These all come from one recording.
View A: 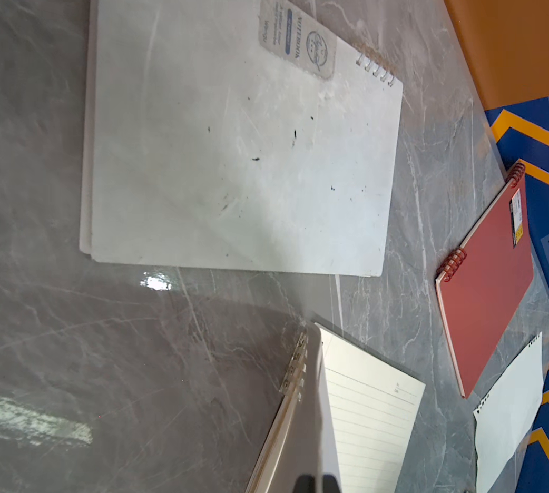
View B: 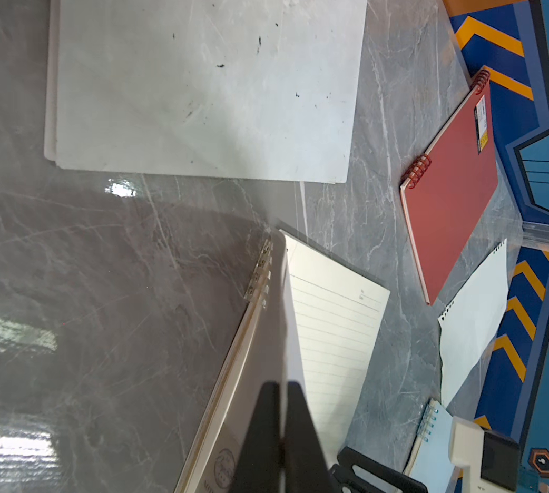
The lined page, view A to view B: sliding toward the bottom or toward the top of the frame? toward the top
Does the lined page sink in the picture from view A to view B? no
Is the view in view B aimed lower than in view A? yes
